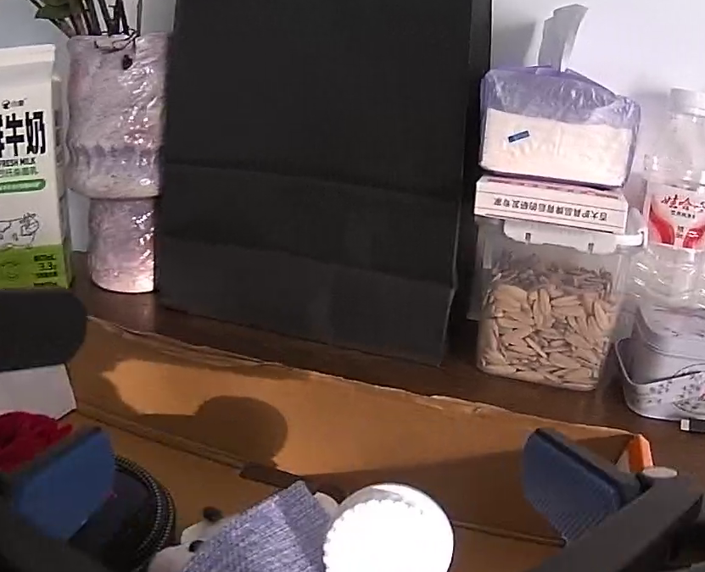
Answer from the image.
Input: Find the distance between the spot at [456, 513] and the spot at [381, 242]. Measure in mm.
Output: 223mm
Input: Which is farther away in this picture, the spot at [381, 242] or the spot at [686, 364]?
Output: The spot at [381, 242]
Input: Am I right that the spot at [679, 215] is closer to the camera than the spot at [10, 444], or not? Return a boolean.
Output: False
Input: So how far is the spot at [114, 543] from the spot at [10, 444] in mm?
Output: 66mm
